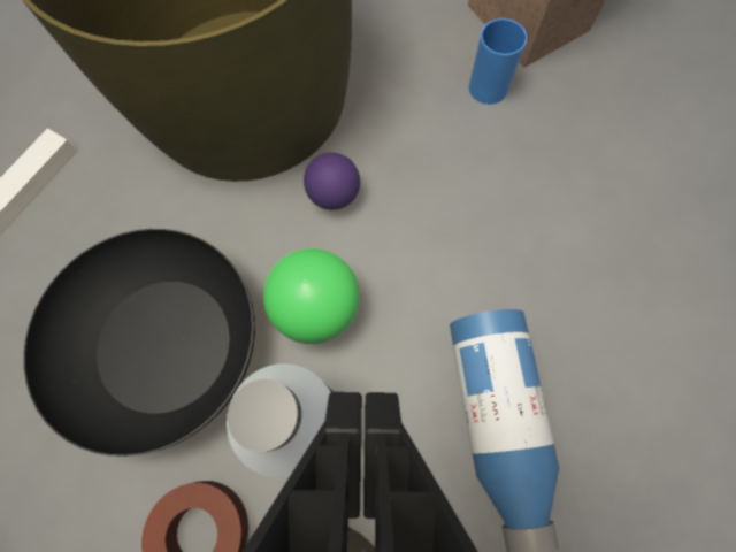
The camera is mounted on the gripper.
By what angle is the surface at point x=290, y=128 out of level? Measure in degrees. 85
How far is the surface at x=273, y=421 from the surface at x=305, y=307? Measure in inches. 4
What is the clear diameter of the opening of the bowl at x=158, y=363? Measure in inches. 6
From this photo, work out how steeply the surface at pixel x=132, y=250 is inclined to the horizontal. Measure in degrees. 61
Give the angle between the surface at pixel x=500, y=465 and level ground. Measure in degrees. 33
